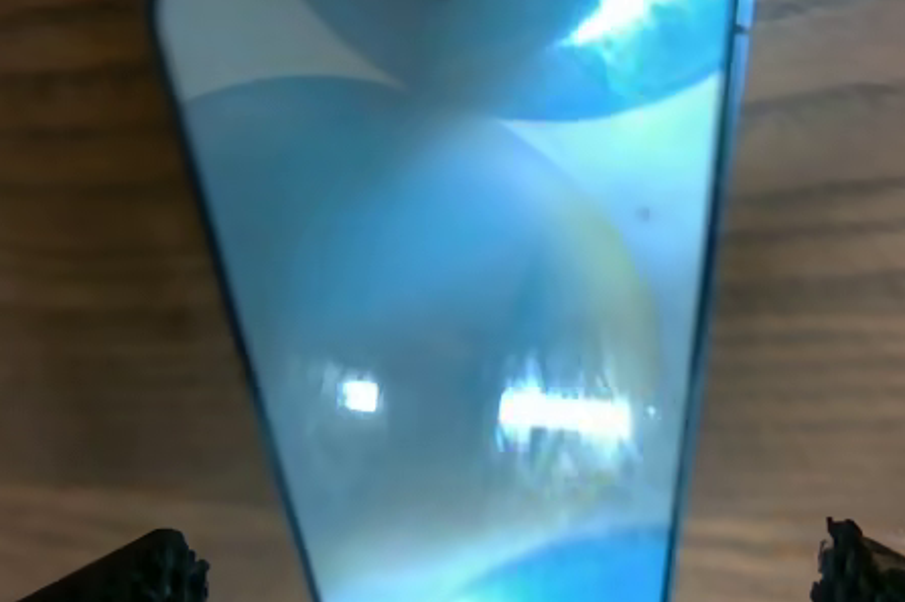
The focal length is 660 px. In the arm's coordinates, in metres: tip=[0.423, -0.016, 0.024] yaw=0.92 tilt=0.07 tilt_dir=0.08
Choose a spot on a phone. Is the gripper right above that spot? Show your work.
Phone: at (457, 124)
Going straight down, the gripper lands at: (503, 453)
Offset right in the image ≈ -0.006 m
Offset up in the image ≈ 0.057 m
Image right, in the arm's axes = (cos(yaw), sin(yaw)) = (cos(0.92), sin(0.92)) = (0.606, 0.796)
Image up, in the arm's axes = (-sin(yaw), cos(yaw)) = (-0.796, 0.606)
Move = offset right · image right + offset up · image up = -0.006 · (0.606, 0.796) + 0.057 · (-0.796, 0.606) = (-0.049, 0.030) m
Target = tip + move = (0.423, -0.016) + (-0.049, 0.030) = (0.374, 0.014) m
Distance to move = √((-0.049)² + 0.030²) = 0.057 m
Lined up (within 0.02 m)? 0.057 ≥ 0.02, so no
